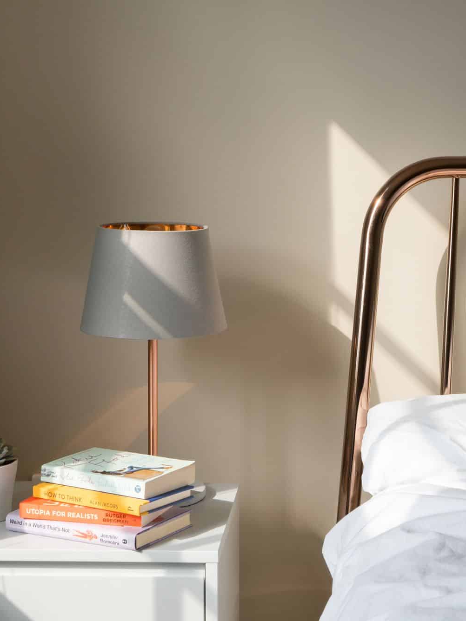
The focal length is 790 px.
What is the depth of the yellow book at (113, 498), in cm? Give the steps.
Endpoints: (32, 494), (188, 497)
Real span ≈ 25.9 cm
Apparent span = sqrt((188 - 32)^2 + (497 - 494)^2) = 156 px
Depth = focal length * real span / apparent span = 790 * 25.9 / 156 = 131.2 cm
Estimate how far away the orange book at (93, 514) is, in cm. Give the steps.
Endpoints: (18, 507), (157, 518)
Real span ≈ 23.1 cm
Apparent span = sqrt((157 - 18)^2 + (518 - 507)^2) = 139 px
Depth = focal length * real span / apparent span = 790 * 23.1 / 139 = 131.3 cm
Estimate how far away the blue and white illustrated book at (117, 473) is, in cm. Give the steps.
Endpoints: (42, 464), (191, 485)
Real span ≈ 25.6 cm
Apparent span = sqrt((191 - 42)^2 + (485 - 464)^2) = 150 px
Depth = focal length * real span / apparent span = 790 * 25.6 / 150 = 134.8 cm
